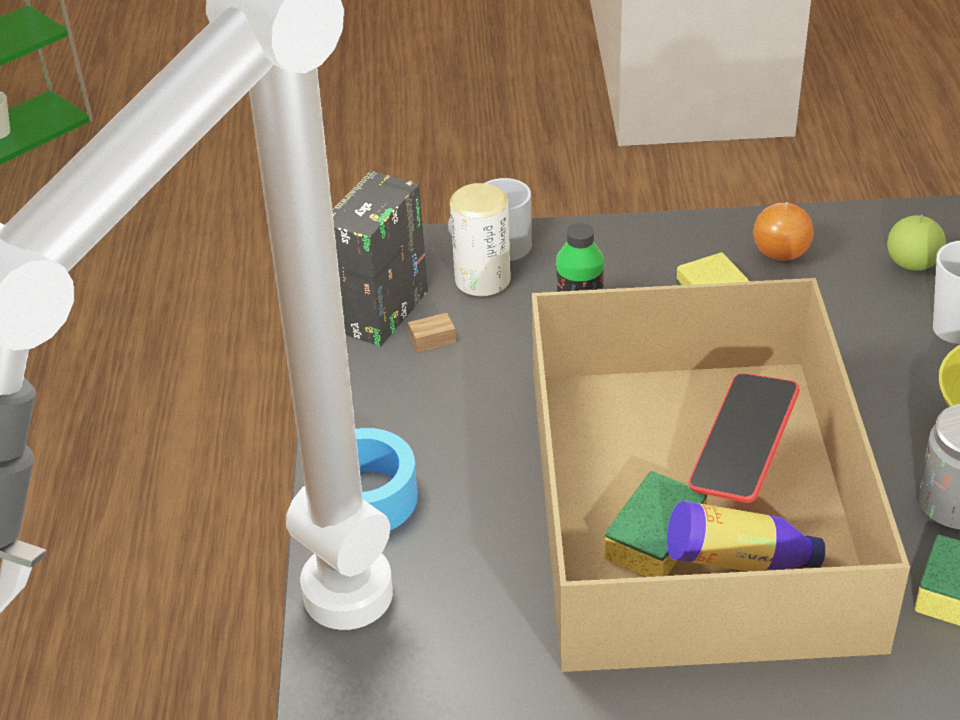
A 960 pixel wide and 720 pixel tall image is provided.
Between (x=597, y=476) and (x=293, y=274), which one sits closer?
(x=293, y=274)

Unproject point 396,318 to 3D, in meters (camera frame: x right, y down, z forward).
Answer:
(-0.096, -0.048, 1.741)

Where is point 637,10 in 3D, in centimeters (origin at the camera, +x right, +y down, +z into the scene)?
(30.6, -67.9, 294.4)

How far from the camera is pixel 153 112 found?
1007 millimetres

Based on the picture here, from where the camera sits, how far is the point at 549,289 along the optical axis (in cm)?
179.3

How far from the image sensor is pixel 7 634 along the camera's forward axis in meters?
2.250

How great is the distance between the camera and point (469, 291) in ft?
5.845

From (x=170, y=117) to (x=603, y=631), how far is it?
610mm

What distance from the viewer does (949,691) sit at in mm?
1345

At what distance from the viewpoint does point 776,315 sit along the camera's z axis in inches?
63.96

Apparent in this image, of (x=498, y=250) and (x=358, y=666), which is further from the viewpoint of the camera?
(x=498, y=250)

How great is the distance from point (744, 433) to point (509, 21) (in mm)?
2254

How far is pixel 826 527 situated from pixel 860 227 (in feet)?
1.667

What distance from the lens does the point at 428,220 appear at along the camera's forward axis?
9.797 feet

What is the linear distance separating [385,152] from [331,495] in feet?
6.329

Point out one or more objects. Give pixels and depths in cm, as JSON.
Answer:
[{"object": "phone", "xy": [744, 437], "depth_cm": 149.3}, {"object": "can", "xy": [480, 239], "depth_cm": 172.6}]

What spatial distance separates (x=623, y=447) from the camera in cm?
158.6

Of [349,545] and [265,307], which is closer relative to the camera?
[349,545]
